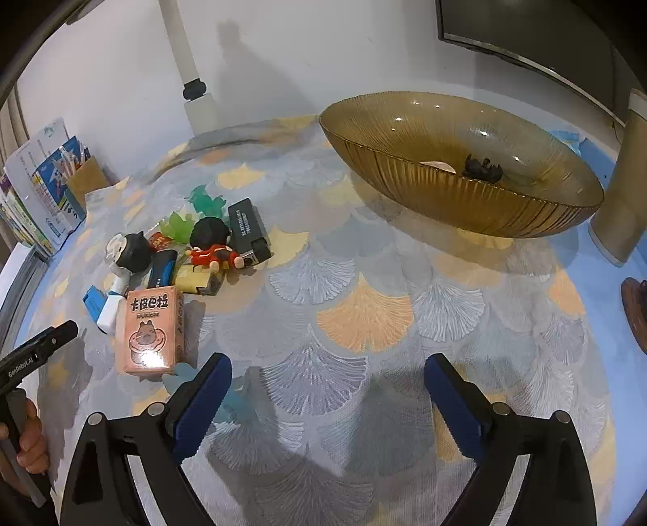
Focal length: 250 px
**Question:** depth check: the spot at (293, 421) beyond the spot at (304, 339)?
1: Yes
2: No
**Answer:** 2

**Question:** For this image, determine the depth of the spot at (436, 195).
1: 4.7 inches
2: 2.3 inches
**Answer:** 1

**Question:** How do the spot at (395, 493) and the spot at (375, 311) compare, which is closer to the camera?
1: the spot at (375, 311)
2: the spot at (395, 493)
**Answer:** 2

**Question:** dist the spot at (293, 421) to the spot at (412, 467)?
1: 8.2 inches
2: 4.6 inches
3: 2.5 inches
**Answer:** 3

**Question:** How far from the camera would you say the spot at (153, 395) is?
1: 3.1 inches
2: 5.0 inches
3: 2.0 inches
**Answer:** 2

